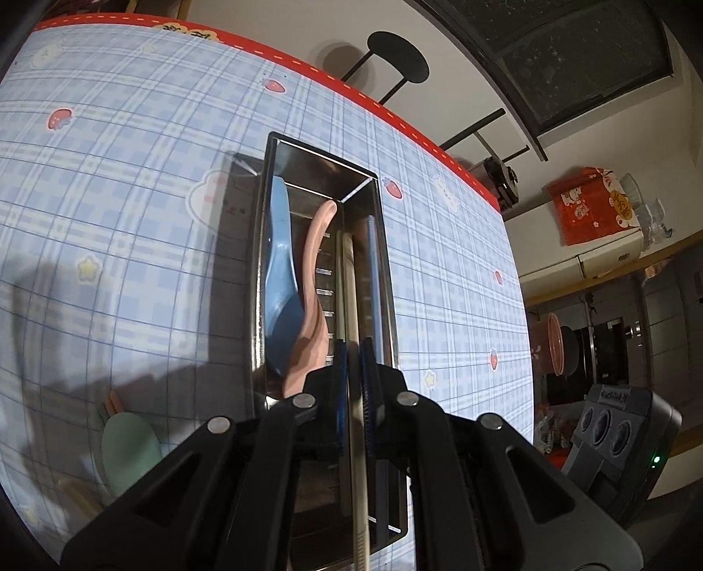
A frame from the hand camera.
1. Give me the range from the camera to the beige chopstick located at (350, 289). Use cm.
20.0 centimeters.
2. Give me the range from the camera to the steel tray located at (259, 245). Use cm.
13.2 centimeters.
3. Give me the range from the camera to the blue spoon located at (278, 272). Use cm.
16.1 centimeters.
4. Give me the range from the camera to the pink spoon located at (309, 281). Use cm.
17.2 centimeters.
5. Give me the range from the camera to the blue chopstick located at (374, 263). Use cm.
18.8 centimeters.
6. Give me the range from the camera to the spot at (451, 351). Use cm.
27.5 centimeters.
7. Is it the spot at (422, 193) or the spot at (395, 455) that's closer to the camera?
The spot at (395, 455).
